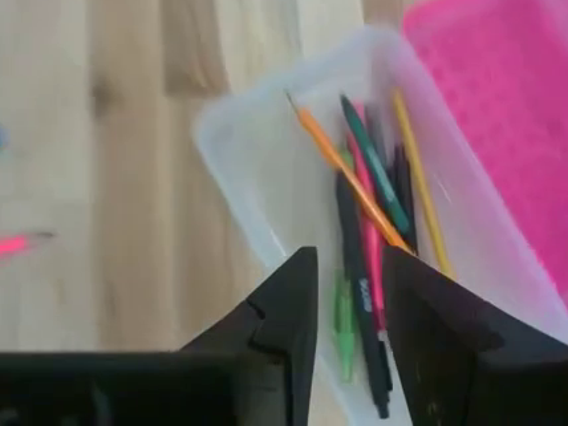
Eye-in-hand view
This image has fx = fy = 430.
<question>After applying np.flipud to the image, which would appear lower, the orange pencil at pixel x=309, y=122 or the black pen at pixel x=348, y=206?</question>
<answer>the orange pencil</answer>
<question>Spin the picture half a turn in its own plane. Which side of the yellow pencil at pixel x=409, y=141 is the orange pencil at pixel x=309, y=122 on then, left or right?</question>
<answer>right</answer>
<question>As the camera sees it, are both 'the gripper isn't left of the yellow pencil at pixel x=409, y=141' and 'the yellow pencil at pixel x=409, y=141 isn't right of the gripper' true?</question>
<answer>no</answer>
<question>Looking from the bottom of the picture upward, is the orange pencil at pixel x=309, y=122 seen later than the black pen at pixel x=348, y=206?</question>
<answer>yes</answer>
